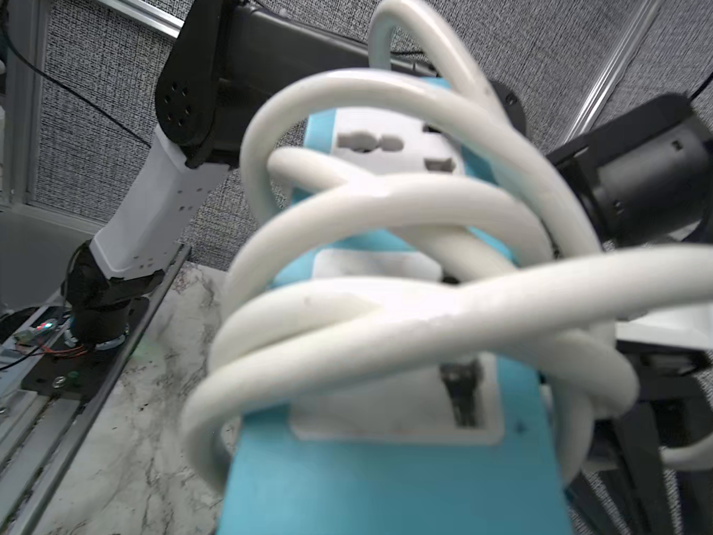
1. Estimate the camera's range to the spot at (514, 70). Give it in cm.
77.9 cm
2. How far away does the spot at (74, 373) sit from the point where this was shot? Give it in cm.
49.1 cm
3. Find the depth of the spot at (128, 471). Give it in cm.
42.6 cm
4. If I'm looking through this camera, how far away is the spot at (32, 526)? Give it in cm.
36.3 cm
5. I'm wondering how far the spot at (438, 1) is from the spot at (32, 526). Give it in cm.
93.7 cm
